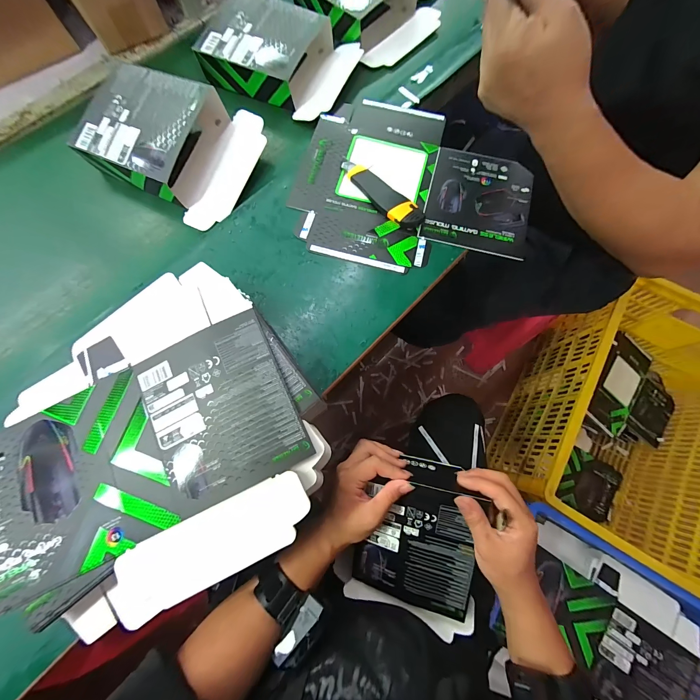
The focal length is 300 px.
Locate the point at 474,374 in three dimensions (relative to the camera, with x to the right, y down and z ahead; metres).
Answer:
(0.484, 0.095, 1.161)

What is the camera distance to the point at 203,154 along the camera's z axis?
0.492m

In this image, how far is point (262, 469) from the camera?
31.1 centimetres

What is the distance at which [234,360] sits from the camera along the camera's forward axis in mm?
338

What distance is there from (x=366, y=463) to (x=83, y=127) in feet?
2.119

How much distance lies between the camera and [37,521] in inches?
12.76

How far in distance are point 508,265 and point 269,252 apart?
0.487 meters

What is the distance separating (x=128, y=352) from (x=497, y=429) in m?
1.125

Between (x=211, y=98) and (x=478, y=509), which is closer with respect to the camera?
(x=478, y=509)

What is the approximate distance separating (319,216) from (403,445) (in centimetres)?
86.5

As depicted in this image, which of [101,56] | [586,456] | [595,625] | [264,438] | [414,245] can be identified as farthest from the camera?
[586,456]

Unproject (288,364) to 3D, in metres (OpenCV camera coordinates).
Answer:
(-0.070, 0.016, 0.339)

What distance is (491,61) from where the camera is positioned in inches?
11.80

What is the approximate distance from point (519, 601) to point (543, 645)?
3.9cm

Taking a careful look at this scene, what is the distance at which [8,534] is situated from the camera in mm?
318

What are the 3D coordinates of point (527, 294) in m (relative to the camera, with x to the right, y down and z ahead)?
(0.369, -0.116, 0.622)

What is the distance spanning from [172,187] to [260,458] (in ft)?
1.476

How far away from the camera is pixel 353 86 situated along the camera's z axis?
546mm

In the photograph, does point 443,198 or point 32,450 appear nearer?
point 32,450

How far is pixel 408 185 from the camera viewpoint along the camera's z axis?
47.3 centimetres

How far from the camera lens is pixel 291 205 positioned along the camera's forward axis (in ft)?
1.535

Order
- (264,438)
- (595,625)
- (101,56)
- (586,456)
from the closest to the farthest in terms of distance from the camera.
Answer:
(264,438) → (101,56) → (595,625) → (586,456)

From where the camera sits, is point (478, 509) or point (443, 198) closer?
point (478, 509)
